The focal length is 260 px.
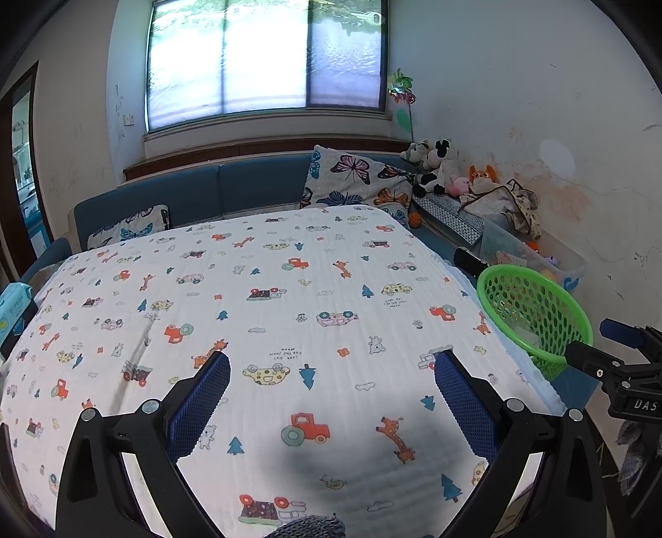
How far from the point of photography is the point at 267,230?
553 millimetres

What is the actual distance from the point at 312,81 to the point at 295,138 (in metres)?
0.697

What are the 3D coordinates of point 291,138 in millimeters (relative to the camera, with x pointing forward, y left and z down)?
(1477, 258, -946)

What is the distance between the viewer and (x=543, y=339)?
1.372 ft

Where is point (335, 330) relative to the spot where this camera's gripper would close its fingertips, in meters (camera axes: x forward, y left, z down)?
(0.184, -0.007, 0.026)

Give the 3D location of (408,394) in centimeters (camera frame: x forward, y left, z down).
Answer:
(24.0, -8.2, 11.8)

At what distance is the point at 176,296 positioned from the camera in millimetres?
356

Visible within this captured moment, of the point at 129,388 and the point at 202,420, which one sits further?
the point at 129,388

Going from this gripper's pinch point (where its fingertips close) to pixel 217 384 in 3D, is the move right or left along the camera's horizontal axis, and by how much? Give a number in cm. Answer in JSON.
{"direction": "left", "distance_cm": 4.7}

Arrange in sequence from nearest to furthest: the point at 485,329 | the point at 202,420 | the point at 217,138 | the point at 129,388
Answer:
1. the point at 202,420
2. the point at 129,388
3. the point at 485,329
4. the point at 217,138

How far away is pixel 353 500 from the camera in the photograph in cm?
15.2

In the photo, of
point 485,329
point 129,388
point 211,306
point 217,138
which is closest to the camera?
point 129,388

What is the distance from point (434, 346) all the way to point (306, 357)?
0.514 ft

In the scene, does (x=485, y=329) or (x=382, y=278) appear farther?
(x=382, y=278)

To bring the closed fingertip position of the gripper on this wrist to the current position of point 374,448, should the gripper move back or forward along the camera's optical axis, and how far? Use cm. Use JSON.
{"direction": "forward", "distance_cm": 6.2}

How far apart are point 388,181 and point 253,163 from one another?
729 mm

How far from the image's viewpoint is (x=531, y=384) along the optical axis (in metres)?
0.227

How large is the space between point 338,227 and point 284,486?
0.504m

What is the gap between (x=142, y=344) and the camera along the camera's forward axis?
27.2 centimetres

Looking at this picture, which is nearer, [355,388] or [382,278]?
[355,388]

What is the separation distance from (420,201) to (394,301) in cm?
117.5

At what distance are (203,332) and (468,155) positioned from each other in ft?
4.914

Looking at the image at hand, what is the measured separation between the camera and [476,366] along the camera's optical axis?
26.3cm

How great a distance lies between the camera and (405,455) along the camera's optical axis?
0.607 feet

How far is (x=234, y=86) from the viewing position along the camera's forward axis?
1468 mm

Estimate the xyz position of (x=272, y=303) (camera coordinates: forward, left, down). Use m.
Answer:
(0.353, 0.082, 0.031)

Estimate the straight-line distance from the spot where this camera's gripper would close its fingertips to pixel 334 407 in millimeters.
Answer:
133
